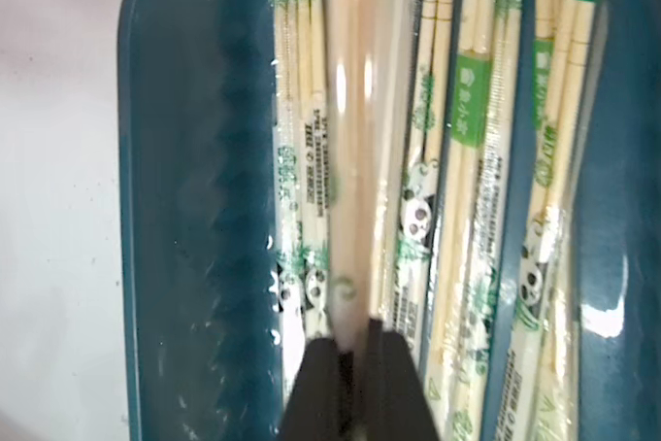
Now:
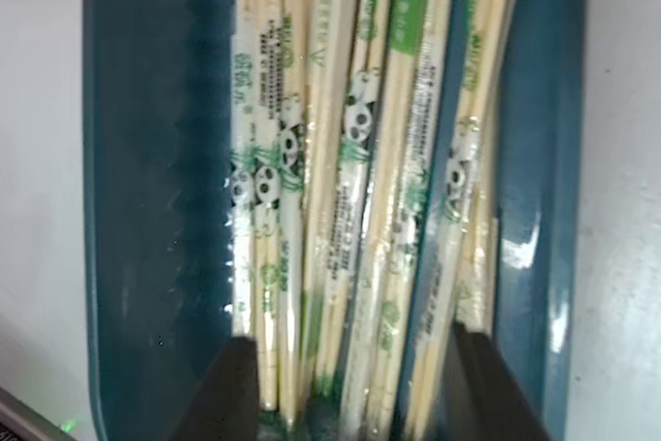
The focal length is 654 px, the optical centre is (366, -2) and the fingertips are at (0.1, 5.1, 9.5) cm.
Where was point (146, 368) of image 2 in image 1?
out of view
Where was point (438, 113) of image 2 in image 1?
[506, 208]
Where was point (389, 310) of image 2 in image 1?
[460, 422]
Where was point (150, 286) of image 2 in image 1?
[195, 404]
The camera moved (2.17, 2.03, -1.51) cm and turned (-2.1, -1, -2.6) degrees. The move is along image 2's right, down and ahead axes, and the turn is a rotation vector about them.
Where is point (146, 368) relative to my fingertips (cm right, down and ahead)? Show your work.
In image 1: out of view, so can't triangulate
Depth ≈ 25.7 cm
Right of the camera ≈ -8.7 cm
Down from the camera ≈ 13.6 cm
From the fingertips = (right, down, depth) − fingertips = (-8.7, 13.6, 25.7) − (0.1, 5.1, 9.5) = (-8.8, 8.5, 16.2) cm
Between the fingers? no
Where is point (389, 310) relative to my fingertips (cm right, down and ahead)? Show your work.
In image 1: (460, 422)
Lens distortion: small
With the camera's turn undone = (460, 422) rotated by (2.1, 1, 2.6) degrees = (451, 394)
Shift in y = 394 − 310 = 84 px
Pixels from centre = 394 − (-2) = 396 px
Depth = (focal length × move down − pixels from centre × move ahead) ÷ shift = (654 × 2.03 − 396 × (-1.51)) ÷ 84 = (1327.62 − (-597.96)) ÷ 84 = 1925.58 ÷ 84 = 22.9 cm
Right of the camera ≈ 0.8 cm
Down from the camera ≈ 10.3 cm
From the fingertips = (right, down, depth) − fingertips = (0.8, 10.3, 22.9) − (0.1, 5.1, 9.5) = (0.7, 5.2, 13.4) cm
Between the fingers? no
